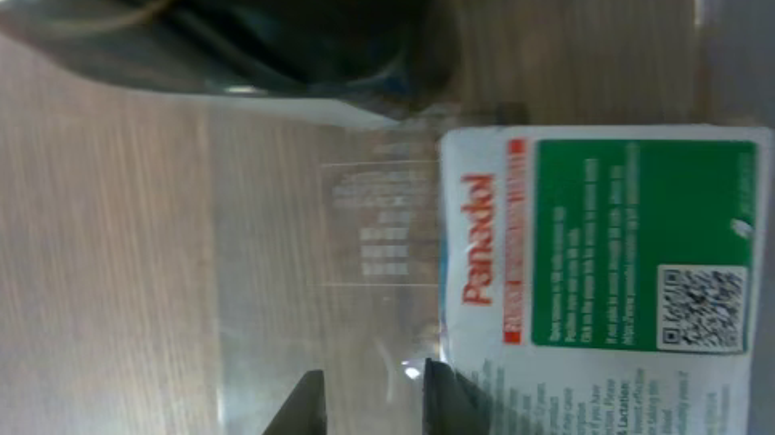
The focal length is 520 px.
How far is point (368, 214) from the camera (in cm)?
12.7
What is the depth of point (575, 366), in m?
0.083
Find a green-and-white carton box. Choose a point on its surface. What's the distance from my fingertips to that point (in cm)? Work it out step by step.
Where the fingertips would meet: pixel (352, 399), depth ≈ 9.5 cm
Green-and-white carton box: pixel (605, 217), depth ≈ 7.9 cm
Forward = object depth - fingertip depth = 7.9 - 9.5 = -1.6 cm
Right of the fingertips ≈ 3.9 cm
Down from the fingertips ≈ -3.3 cm
Distance = sqrt(forward^2 + right^2 + down^2) = sqrt((-1.6)^2 + 3.9^2 + (-3.3)^2) = 5.4 cm
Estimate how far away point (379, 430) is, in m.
0.131
